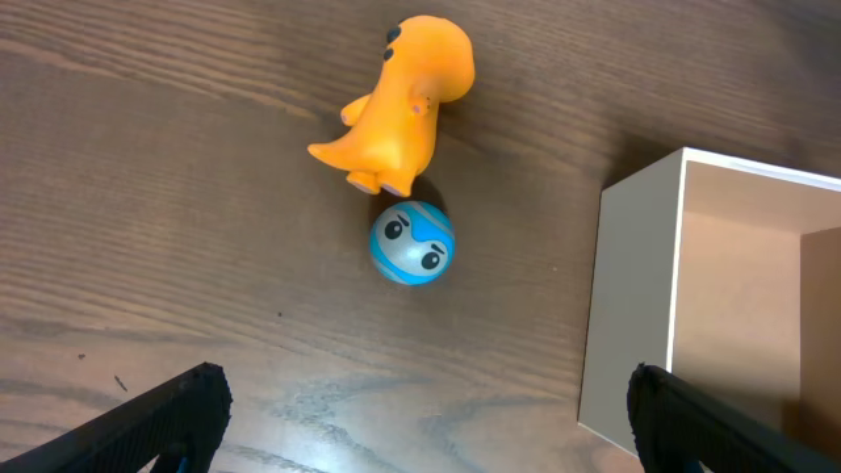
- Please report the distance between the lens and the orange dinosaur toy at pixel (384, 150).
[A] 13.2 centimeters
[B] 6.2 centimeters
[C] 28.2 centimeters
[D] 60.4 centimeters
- C
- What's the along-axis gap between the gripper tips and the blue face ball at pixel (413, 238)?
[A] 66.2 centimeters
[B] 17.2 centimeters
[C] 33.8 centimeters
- B
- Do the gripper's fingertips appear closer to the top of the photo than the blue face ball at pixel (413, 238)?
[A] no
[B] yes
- A
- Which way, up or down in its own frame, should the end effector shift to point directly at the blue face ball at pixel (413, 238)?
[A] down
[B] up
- A
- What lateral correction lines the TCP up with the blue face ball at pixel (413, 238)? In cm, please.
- left: 0.6 centimeters
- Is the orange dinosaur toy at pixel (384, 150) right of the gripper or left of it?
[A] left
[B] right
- A
